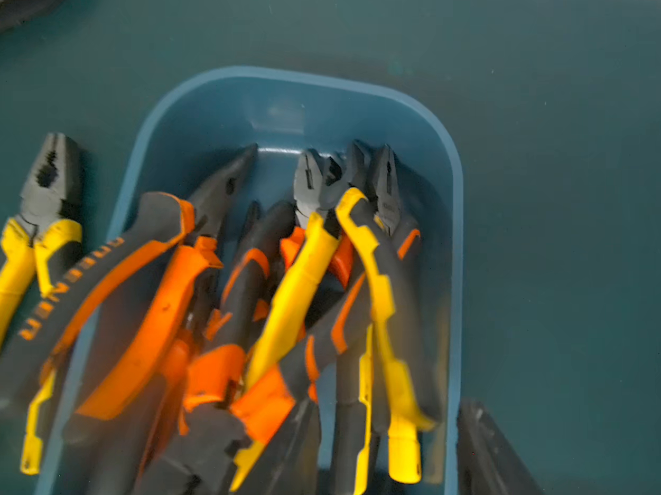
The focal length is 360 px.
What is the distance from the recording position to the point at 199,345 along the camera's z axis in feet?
0.643

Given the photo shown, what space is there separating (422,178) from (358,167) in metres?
0.044

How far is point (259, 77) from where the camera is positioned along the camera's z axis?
0.661ft

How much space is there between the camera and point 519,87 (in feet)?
0.906

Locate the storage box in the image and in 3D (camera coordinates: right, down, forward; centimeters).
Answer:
[289,96], at (-2.3, -8.4, 21.2)

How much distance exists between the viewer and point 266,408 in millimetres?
149

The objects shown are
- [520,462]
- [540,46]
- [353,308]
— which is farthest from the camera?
[540,46]

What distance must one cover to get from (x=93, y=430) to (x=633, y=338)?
321mm

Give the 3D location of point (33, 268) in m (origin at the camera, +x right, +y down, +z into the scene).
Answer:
(-0.170, 0.010, 0.234)

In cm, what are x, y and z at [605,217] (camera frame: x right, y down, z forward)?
(21.7, -2.2, 25.2)

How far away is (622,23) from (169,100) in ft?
1.302

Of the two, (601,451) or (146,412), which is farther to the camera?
(601,451)

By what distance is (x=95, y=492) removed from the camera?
0.163 metres

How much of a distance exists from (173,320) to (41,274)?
0.323ft

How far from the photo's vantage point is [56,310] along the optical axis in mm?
146

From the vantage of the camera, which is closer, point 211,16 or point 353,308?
point 353,308

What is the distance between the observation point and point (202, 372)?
0.535ft

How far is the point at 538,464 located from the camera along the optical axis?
0.218 m
